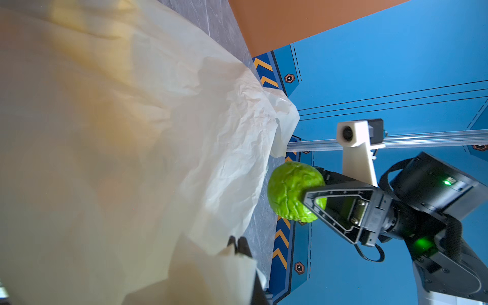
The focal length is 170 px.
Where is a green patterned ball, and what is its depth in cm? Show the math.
Location: (291, 190)
Endpoints: (288, 219), (302, 163)
Apparent span = √((302 − 288)² + (219 − 163)²) = 58 px
Real span ≈ 6.7 cm
Distance = focal length × real span ÷ apparent span = 170 × 6.7 ÷ 58 = 19.6 cm
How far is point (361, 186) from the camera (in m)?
0.19
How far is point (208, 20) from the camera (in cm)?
45.4
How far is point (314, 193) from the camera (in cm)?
19.4
